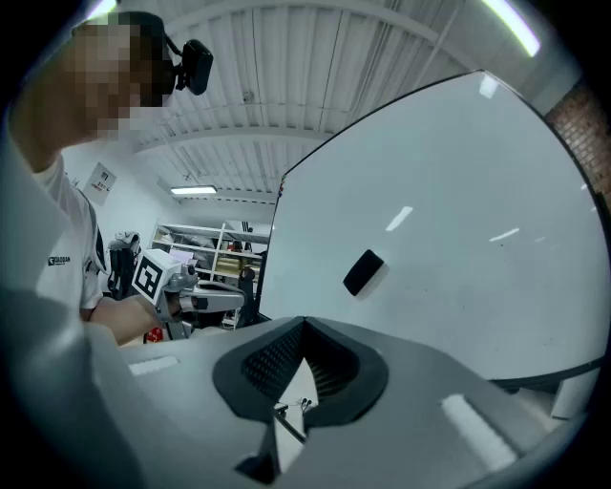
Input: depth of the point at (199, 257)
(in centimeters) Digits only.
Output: 325.5
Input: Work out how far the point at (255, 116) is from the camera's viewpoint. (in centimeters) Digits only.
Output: 170.1
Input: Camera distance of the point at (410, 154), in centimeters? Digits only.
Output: 34.2
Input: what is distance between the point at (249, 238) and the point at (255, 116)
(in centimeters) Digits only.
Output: 239.8
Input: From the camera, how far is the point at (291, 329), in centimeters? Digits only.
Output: 8.8
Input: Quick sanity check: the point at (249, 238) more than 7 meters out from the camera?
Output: no
